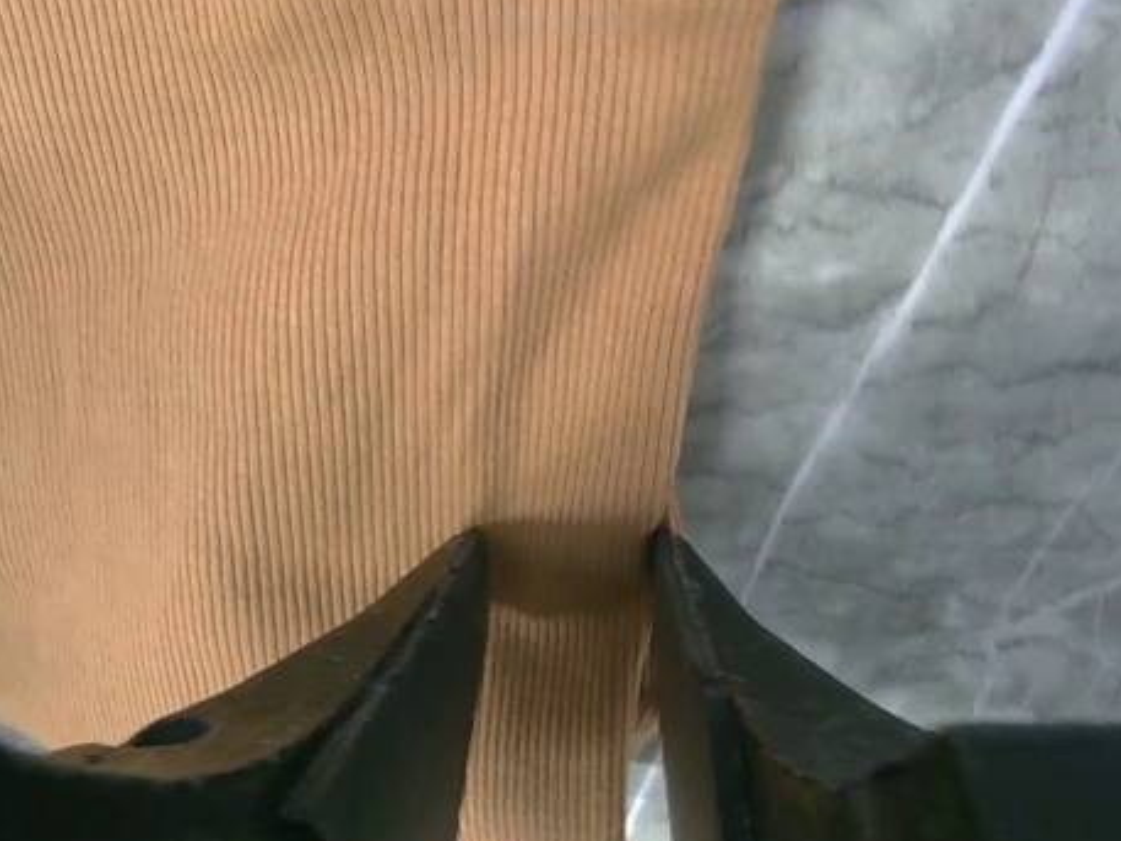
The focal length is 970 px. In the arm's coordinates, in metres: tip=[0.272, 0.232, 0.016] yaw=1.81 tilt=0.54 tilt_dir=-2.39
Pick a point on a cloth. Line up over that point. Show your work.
Cloth: at (263, 207)
Where the gripper would land: (566, 561)
Error right in the image: about -0.038 m
Error up in the image: about 0.054 m
Image right, in the arm's axes = (cos(yaw), sin(yaw)) = (cos(1.81), sin(1.81)) = (-0.237, 0.972)
Image up, in the arm's axes = (-sin(yaw), cos(yaw)) = (-0.972, -0.237)
Move = error right * image right + error up * image up = -0.038 * (-0.237, 0.972) + 0.054 * (-0.972, -0.237) = (-0.043, -0.050) m
New position = tip + move = (0.272, 0.232) + (-0.043, -0.050) = (0.229, 0.182) m
Distance to move = sqrt((-0.043)^2 + (-0.050)^2) = 0.066 m
Lined up already (within 0.02 m)? 0.066 >= 0.02, so no
